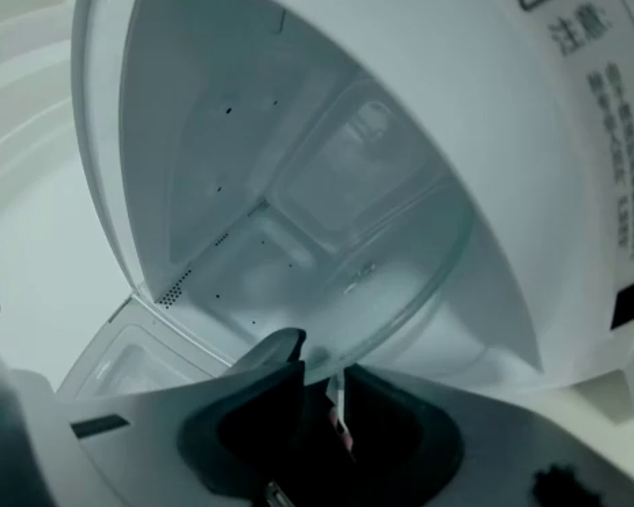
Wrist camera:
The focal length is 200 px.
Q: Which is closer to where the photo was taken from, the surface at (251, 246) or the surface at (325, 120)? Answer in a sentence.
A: The surface at (325, 120) is nearer the lens.
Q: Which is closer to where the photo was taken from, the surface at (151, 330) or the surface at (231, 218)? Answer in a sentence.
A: The surface at (151, 330) is nearer the lens.
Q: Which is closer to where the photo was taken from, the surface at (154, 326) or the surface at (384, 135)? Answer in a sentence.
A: The surface at (154, 326) is nearer the lens.
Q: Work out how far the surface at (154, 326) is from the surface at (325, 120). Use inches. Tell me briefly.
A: roughly 12.9 inches
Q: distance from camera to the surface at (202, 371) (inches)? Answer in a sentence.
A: That's 8.2 inches.
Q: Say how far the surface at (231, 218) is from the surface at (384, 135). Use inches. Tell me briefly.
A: About 9.4 inches, straight-line.
